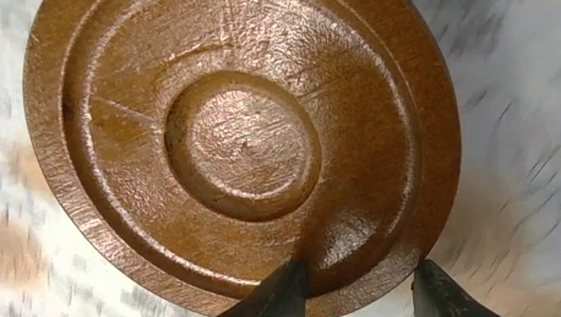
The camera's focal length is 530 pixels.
**Question:** Distance to pixel (180,141) exceeds distance to pixel (432,83) by how much? A rough figure will do.
**Answer:** 27 mm

**Question:** Depth reading at pixel (301,153)? A rough figure will do.
**Answer:** 139 mm

**Question:** Pixel (180,245): more than 360 mm from the lens or not? Yes or no?
**Answer:** no

